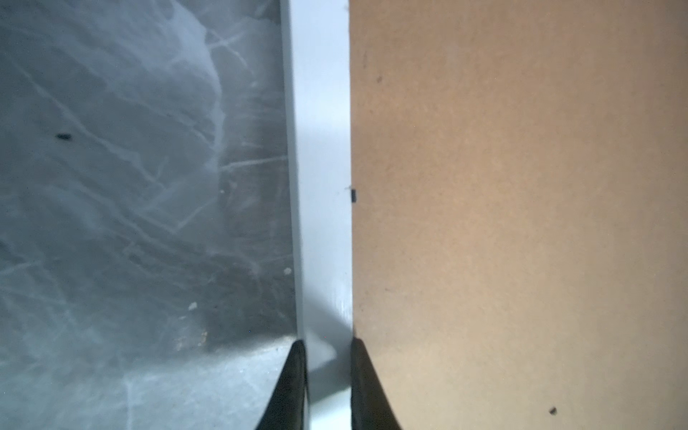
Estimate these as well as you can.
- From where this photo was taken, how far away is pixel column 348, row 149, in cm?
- Roughly 7.4 cm.
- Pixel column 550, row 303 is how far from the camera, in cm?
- Its depth is about 11.6 cm.
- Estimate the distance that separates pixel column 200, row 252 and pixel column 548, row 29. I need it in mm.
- That's roughly 153 mm.
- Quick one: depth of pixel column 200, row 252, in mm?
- I'd say 94 mm.
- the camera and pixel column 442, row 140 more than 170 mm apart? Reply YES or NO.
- NO
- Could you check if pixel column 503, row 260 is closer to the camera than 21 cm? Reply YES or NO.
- YES
